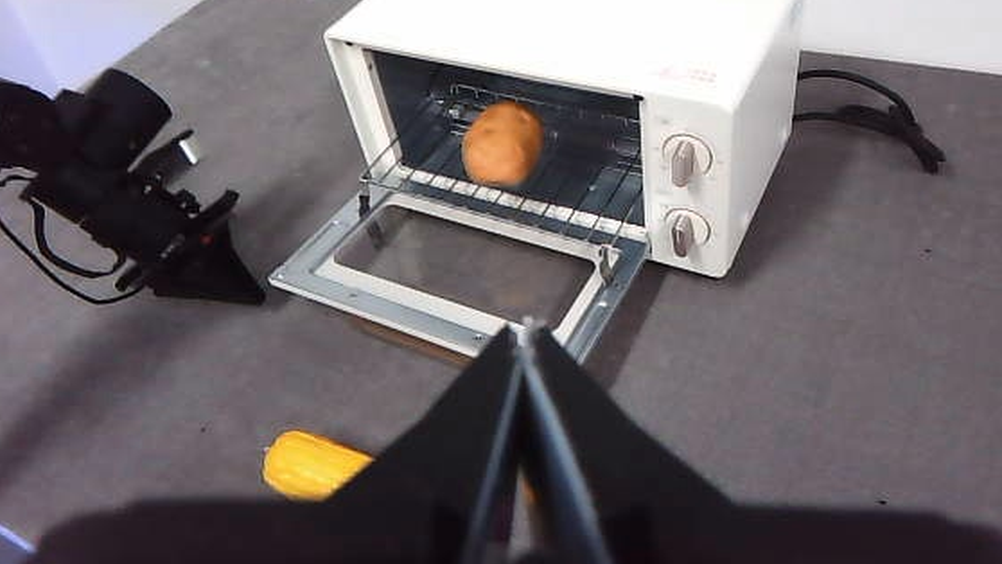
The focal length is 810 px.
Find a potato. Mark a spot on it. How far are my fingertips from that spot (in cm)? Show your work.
Where the fingertips would meet: pixel (529, 344), depth ≈ 13.4 cm
Potato: pixel (501, 141), depth ≈ 68.2 cm
Forward = object depth - fingertip depth = 68.2 - 13.4 = 54.8 cm
Right of the fingertips ≈ -2.3 cm
Down from the fingertips ≈ -6.6 cm
Total distance = √(forward² + right² + down²) = √(54.8² + (-2.3)² + (-6.6)²) = 55.2 cm
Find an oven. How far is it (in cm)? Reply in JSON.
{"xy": [624, 11], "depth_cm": 65.9}
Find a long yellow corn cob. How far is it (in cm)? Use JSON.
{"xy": [309, 466], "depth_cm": 56.5}
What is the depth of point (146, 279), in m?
0.68
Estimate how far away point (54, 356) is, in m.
0.72
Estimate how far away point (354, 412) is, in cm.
64.5
